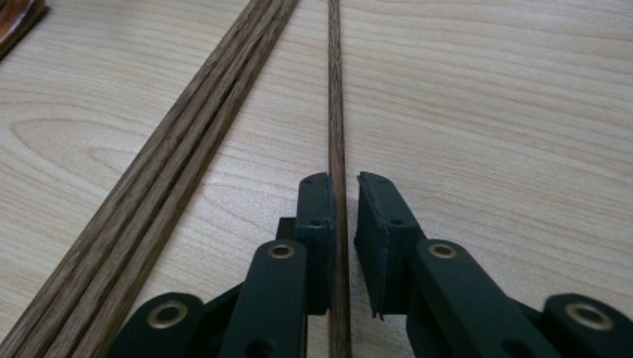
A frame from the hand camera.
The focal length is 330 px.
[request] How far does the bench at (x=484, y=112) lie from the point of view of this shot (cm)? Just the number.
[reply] 13.1
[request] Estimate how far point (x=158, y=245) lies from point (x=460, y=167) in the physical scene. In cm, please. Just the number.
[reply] 11.2
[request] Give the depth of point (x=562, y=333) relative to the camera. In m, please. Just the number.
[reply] 0.052
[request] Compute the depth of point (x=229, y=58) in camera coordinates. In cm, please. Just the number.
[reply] 14.1
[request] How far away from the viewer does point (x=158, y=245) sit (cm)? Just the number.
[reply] 11.2
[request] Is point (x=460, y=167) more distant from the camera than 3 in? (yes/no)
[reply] Yes
